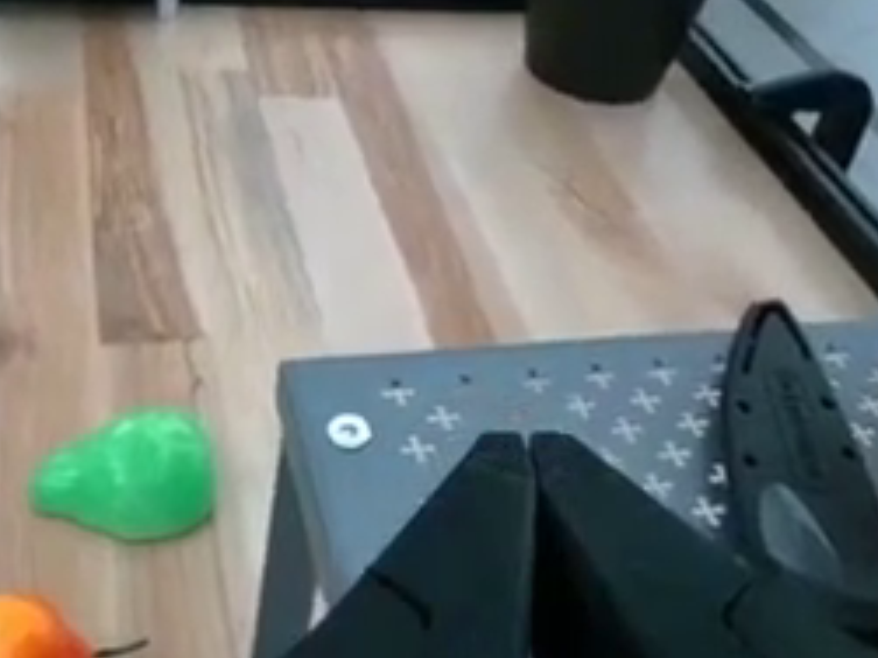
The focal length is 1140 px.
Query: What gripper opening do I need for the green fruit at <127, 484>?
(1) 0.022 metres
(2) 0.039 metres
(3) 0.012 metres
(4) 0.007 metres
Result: (2)
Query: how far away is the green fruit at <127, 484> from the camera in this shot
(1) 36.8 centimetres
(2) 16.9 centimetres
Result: (1)
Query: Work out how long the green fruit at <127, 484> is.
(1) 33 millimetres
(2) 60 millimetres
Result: (2)
